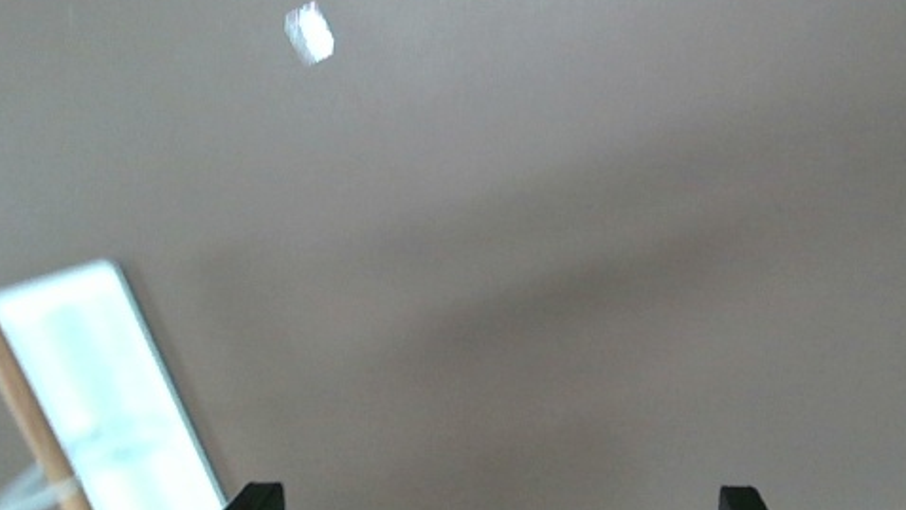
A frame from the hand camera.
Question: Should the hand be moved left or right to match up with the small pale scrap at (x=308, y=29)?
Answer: left

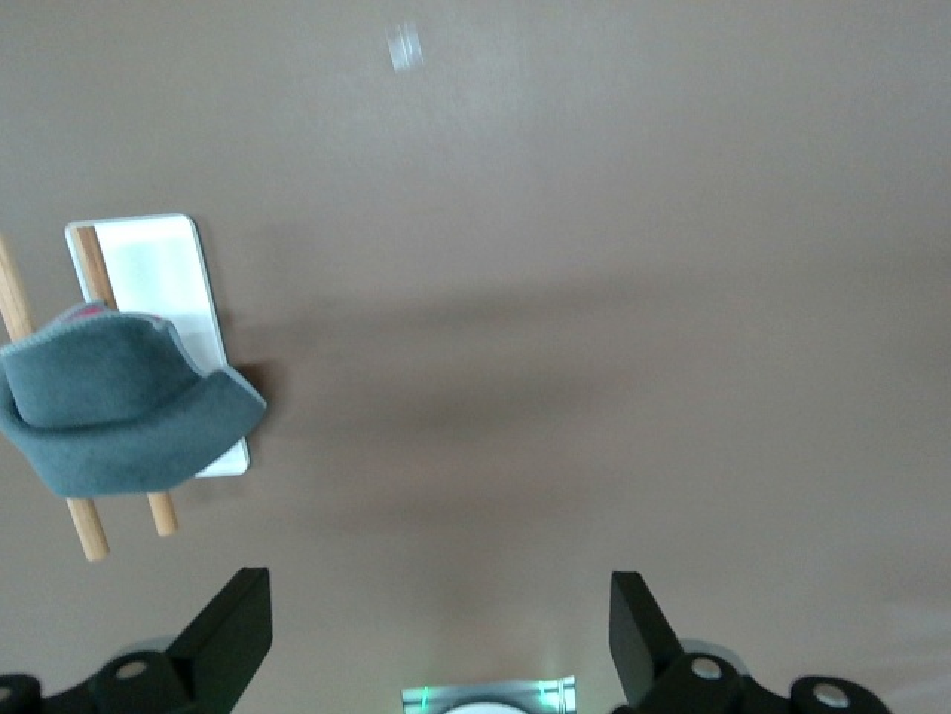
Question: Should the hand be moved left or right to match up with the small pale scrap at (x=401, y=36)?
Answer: left

